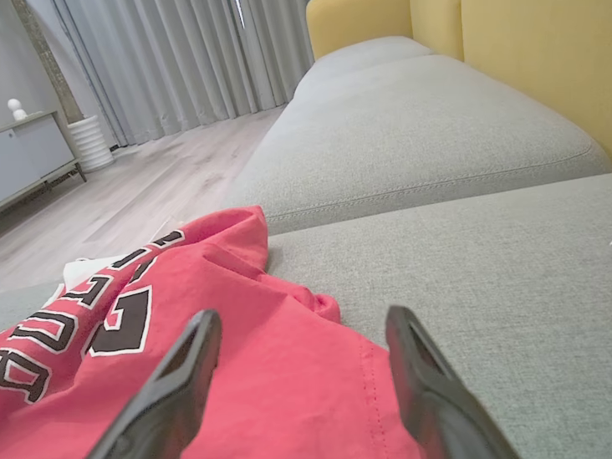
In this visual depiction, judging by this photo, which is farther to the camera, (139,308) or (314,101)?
(314,101)

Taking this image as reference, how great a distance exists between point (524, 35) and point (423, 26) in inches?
51.78

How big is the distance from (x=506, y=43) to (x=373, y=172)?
0.63 m

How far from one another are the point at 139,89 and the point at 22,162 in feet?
5.08

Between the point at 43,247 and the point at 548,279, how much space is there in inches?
82.08

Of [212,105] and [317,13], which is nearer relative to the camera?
[317,13]

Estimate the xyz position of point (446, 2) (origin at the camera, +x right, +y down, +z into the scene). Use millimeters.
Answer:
(470, -755, 1487)

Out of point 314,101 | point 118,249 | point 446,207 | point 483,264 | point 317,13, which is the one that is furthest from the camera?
point 317,13

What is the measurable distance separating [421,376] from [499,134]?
22.23 inches

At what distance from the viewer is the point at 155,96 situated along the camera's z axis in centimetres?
372.3

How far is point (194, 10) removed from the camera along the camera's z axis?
3428 millimetres

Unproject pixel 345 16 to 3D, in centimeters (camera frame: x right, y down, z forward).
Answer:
(22.7, -122.2, 256.1)

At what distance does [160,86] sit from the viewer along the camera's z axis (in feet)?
12.09

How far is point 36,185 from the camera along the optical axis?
247.1 centimetres

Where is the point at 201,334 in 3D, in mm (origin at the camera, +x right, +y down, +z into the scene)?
(-25, 25, 94)

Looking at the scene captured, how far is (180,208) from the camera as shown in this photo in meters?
1.82

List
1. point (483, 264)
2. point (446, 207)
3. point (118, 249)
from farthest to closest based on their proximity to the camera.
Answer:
point (118, 249)
point (446, 207)
point (483, 264)

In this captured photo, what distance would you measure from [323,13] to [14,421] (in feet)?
9.04

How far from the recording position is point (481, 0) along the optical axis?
115.3 centimetres

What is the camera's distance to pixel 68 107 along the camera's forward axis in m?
3.10

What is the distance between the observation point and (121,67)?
3649 millimetres

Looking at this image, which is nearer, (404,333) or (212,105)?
(404,333)

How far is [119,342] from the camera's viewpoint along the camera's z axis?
0.23m
